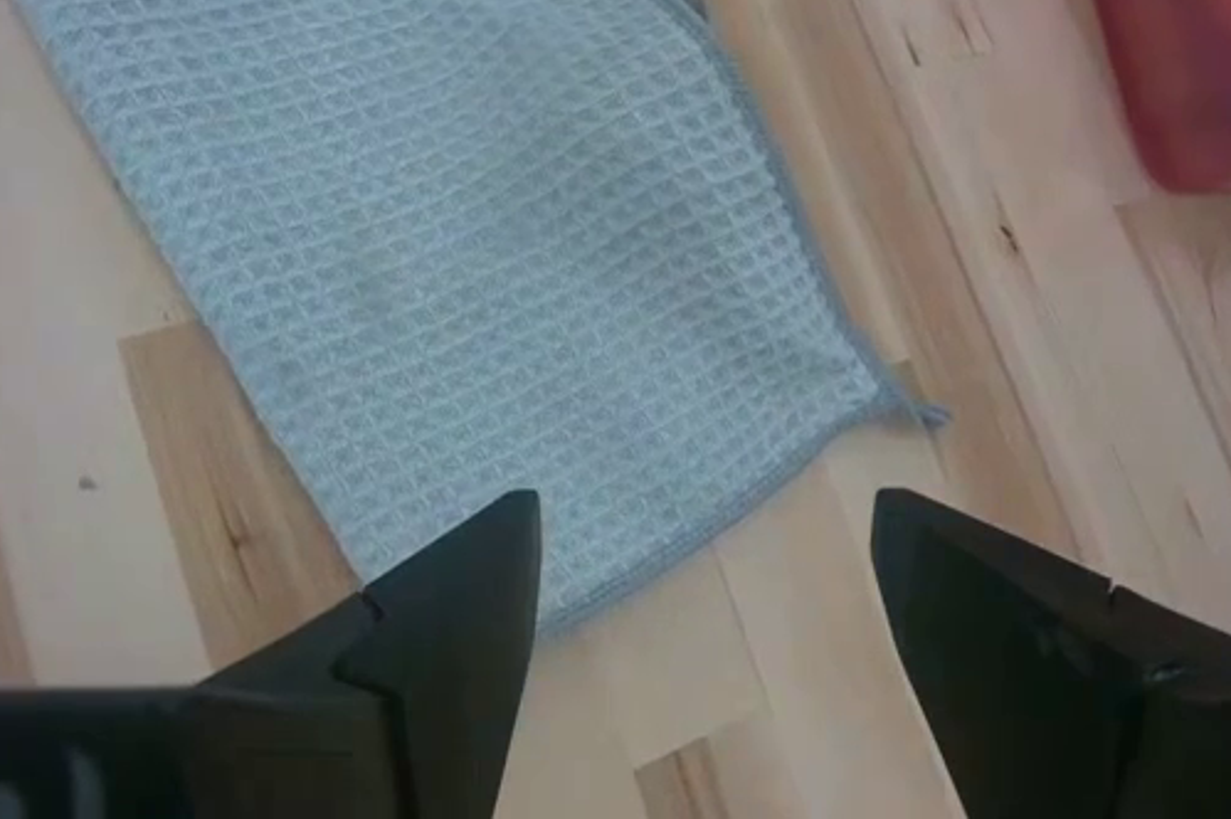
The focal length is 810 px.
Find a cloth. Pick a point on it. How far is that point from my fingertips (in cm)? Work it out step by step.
Where the fingertips would meet: pixel (707, 517), depth ≈ 10.9 cm
Cloth: pixel (423, 124), depth ≈ 24.0 cm
Ahead = object depth - fingertip depth = 24.0 - 10.9 = 13.1 cm
Right of the fingertips ≈ -7.2 cm
Down from the fingertips ≈ -9.5 cm
Total distance = √(ahead² + right² + down²) = √(13.1² + (-7.2)² + (-9.5)²) = 17.7 cm
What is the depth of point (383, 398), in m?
0.22
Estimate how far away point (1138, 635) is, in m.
0.07
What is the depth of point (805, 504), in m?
0.25
